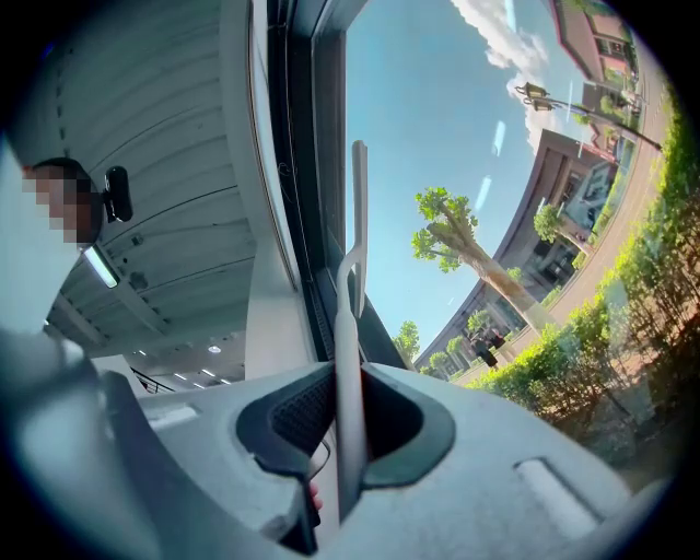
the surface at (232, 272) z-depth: 5.0 feet
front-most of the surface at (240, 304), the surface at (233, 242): the surface at (233, 242)
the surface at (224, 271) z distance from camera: 4.9 feet
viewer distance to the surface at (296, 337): 1.7 feet
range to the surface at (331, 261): 2.2 feet
